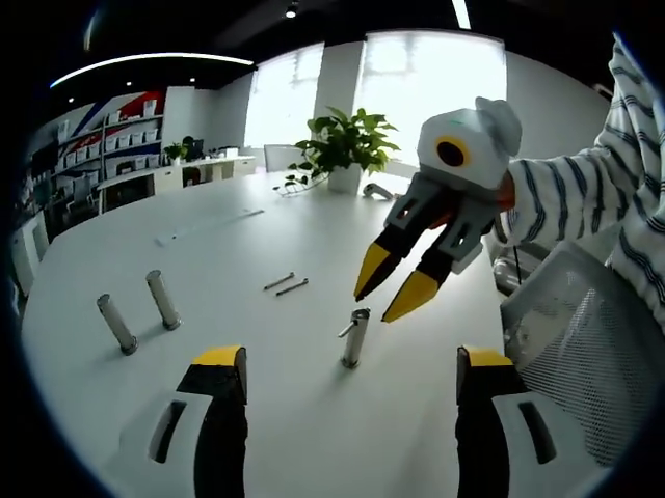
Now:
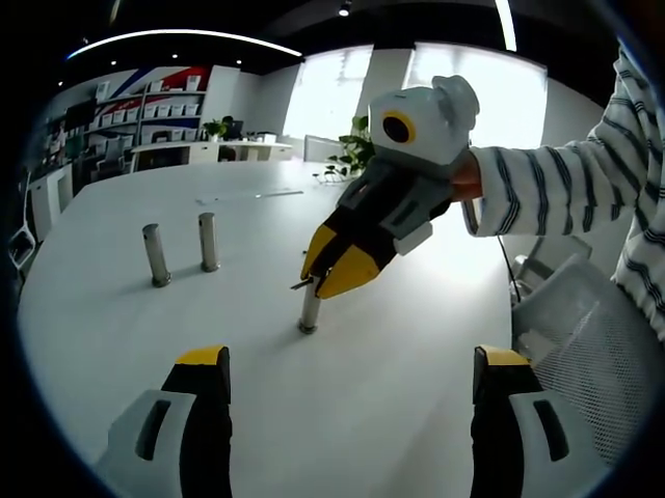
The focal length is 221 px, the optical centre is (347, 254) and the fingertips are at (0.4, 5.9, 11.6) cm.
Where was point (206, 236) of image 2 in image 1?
[158, 293]
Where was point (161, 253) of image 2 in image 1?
[121, 321]
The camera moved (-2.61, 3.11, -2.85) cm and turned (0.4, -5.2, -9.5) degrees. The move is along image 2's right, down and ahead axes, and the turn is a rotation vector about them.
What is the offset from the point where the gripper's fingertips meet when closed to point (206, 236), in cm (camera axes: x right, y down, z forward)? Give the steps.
Match in image 1: (158, 293)
Lens distortion: too large to triangulate
Depth ≈ 20.1 cm
Right of the camera ≈ -15.2 cm
Down from the camera ≈ -2.0 cm
Offset = (right, down, depth) − fingertips = (-15.2, -2.0, 20.1) − (0.4, 5.9, 11.6) = (-15.6, -7.9, 8.5) cm
Would the fingertips close on that exact spot? no
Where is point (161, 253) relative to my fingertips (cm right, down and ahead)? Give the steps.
Match in image 1: (121, 321)
Lens distortion: too large to triangulate
Depth ≈ 16.8 cm
Right of the camera ≈ -19.3 cm
Down from the camera ≈ -0.1 cm
Offset = (right, down, depth) − fingertips = (-19.3, -0.1, 16.8) − (0.4, 5.9, 11.6) = (-19.7, -6.0, 5.2) cm
Would the fingertips close on that exact spot? no
